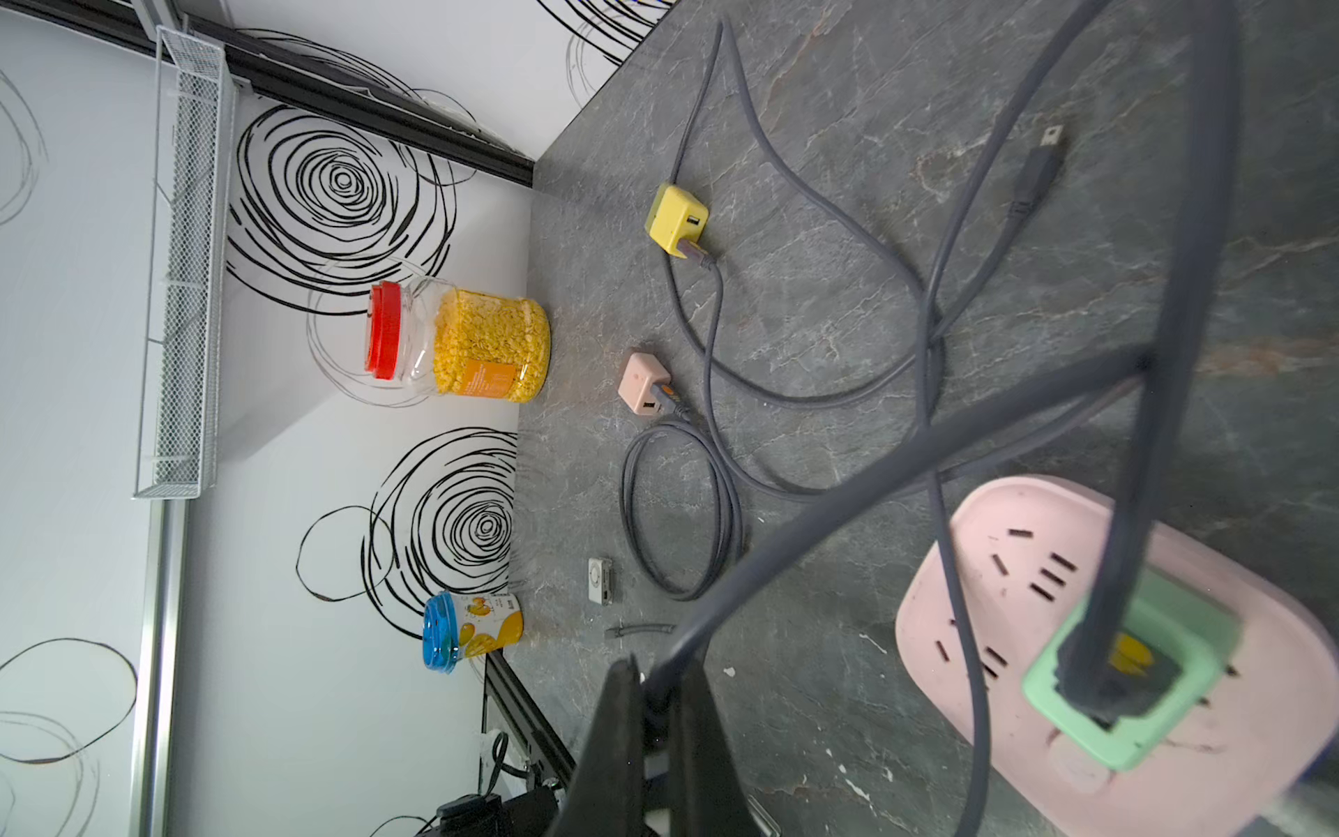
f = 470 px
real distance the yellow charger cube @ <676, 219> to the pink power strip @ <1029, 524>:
29.3 centimeters
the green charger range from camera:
11.0 centimeters
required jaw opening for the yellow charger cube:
4.7 centimeters
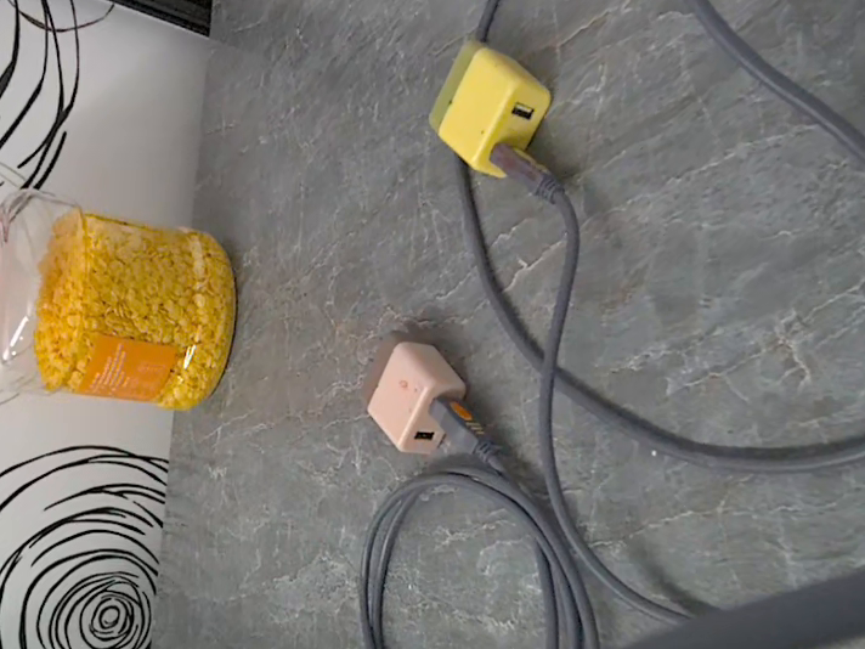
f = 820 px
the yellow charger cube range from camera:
35.7 centimeters
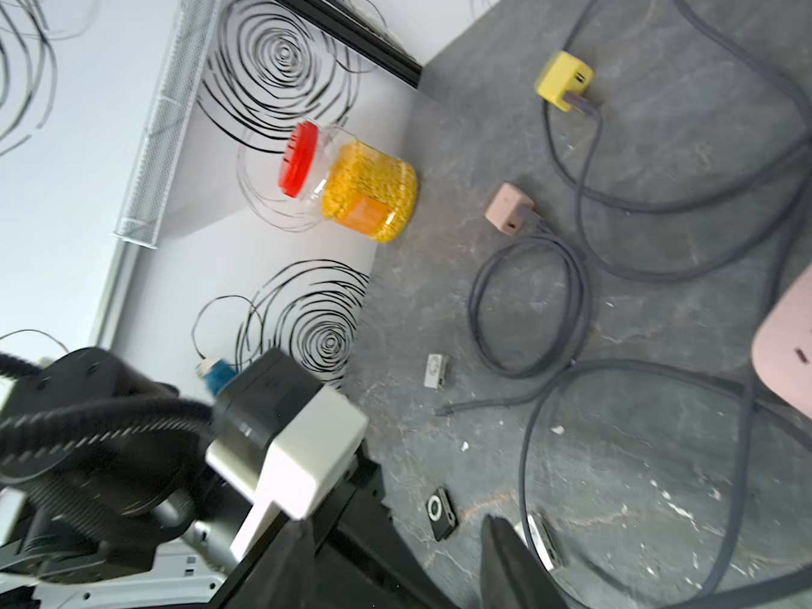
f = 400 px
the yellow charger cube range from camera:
39.3 centimeters
